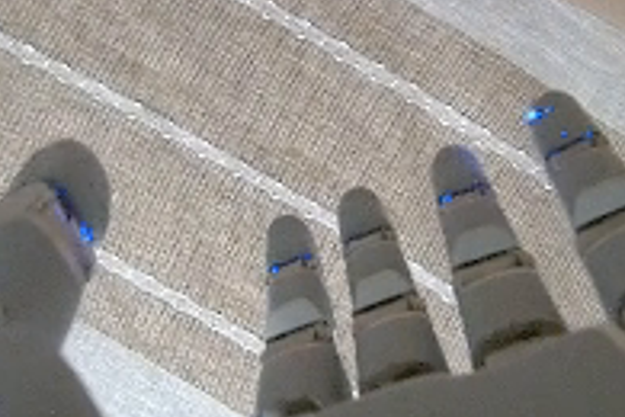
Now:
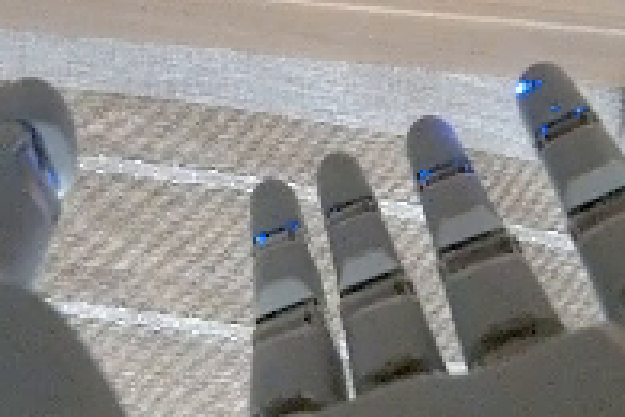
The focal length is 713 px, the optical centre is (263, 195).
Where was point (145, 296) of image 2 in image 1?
[165, 102]
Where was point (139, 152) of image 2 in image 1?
out of view
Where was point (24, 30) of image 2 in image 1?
out of view
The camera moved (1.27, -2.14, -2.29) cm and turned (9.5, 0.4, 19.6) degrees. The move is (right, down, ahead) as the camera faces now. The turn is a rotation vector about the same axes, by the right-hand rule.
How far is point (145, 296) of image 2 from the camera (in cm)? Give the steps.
Same point in image 1: (165, 102)
Lens distortion: small, but non-square pixels can throw off triangulation
Estimated depth ~ 56.5 cm
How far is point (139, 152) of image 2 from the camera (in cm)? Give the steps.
Same point in image 1: out of view, so can't triangulate
Estimated depth ~ 57.0 cm
